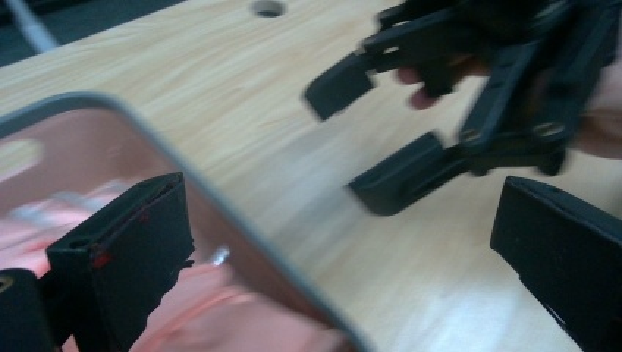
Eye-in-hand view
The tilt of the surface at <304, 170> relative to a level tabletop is 0 deg.
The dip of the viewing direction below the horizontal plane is 55 deg.
